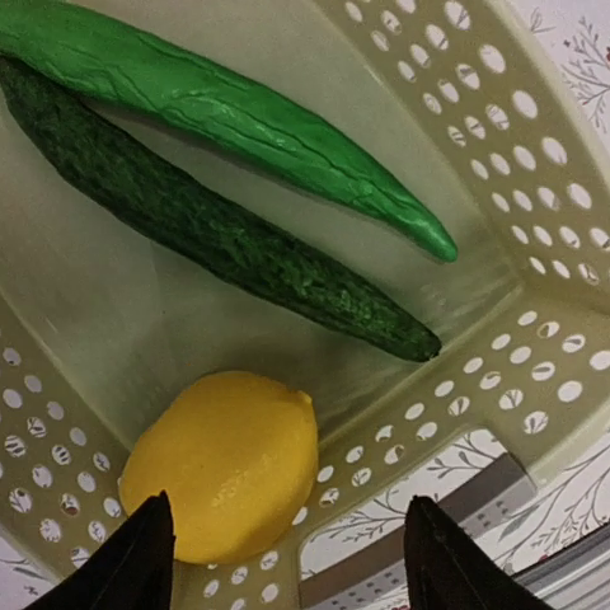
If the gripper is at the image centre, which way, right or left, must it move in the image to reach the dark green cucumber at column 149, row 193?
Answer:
left
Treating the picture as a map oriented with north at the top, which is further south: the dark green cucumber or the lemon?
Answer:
the lemon
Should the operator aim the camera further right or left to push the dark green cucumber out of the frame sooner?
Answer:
right
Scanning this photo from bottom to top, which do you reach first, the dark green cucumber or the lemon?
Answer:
the lemon
